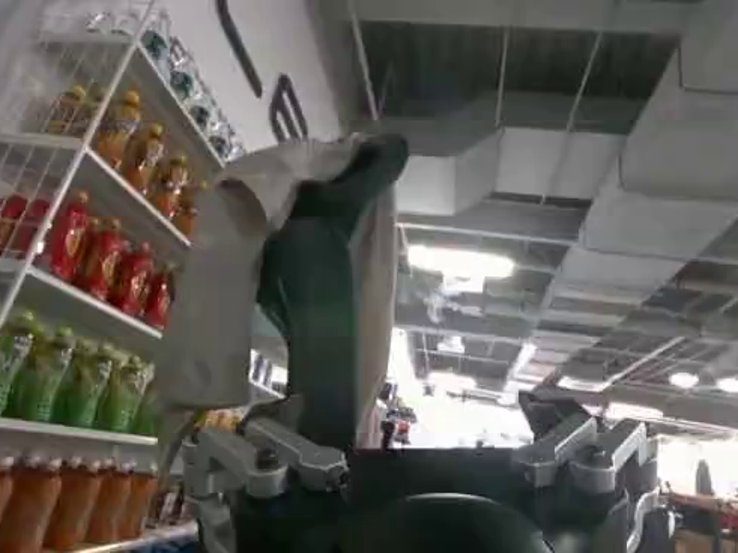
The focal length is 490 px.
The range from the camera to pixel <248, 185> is 38.1 centimetres.
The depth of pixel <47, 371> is 73.8 centimetres.
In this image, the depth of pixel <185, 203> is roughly 99.0 centimetres.
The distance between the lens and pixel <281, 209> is 39.1 centimetres.
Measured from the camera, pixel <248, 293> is 37.1 centimetres away.
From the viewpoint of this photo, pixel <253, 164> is 39.8 centimetres away.
